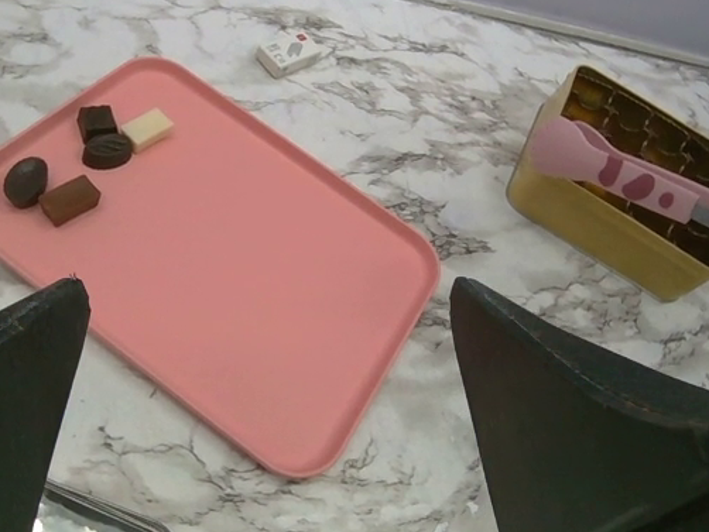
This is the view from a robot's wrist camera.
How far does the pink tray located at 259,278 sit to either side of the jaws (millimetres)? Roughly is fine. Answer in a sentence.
The horizontal offset in the image from the tool tip to the pink tray located at 259,278 is 18 mm to the left.
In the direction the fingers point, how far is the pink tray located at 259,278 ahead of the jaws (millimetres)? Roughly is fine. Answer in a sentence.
The approach-axis offset between the TCP and the pink tray located at 259,278 is 165 mm.
